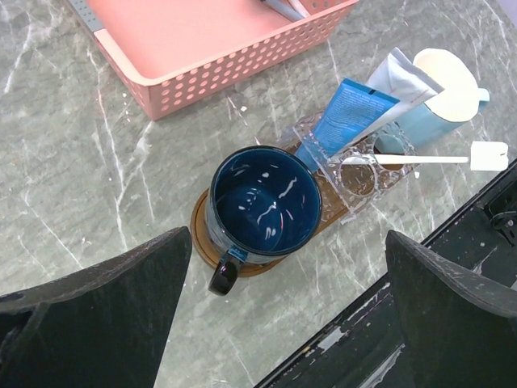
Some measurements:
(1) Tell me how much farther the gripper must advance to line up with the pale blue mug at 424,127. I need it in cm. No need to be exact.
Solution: 19 centimeters.
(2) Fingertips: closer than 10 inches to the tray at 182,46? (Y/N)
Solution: N.
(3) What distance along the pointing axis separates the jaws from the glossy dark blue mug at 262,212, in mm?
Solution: 127 millimeters.
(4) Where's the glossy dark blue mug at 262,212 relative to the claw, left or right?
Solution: Left.
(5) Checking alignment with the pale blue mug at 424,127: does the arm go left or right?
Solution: Right.
